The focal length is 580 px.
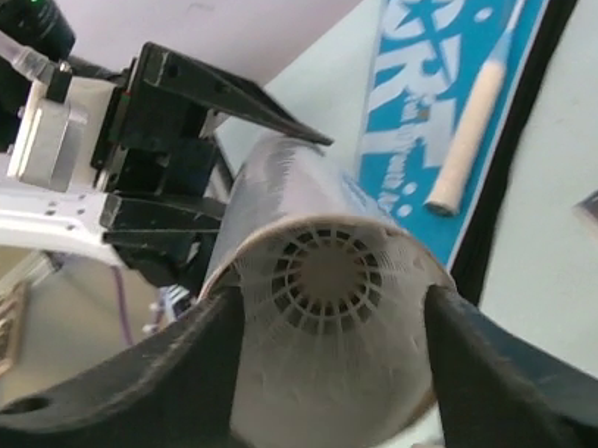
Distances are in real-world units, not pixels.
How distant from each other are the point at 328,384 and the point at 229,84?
0.770 ft

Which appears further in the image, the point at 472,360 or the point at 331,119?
the point at 331,119

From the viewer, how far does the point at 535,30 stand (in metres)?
0.553

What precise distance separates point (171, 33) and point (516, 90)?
0.476 meters

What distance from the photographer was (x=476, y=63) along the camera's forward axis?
584 millimetres

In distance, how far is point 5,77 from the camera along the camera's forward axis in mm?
369

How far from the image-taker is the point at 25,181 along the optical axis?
0.934ft

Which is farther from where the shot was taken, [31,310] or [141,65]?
[31,310]

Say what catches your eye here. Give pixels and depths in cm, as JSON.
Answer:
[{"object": "white shuttlecock", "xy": [332, 316], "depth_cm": 17.6}]

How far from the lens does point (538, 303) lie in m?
0.441

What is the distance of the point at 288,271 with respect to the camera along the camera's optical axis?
0.174 m

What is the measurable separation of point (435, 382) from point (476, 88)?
1.508ft

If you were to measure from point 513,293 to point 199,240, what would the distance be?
309mm

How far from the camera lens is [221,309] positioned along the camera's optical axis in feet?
0.414

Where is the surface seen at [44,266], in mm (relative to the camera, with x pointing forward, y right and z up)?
(923, -397, -67)

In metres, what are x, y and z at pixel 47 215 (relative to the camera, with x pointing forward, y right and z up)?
(0.563, -0.239, 0.008)

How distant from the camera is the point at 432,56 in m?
0.625
